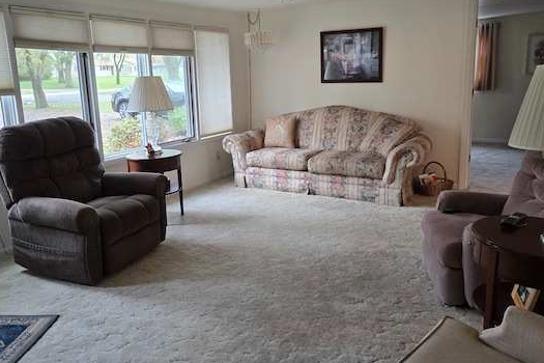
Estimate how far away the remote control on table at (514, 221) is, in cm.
206.8
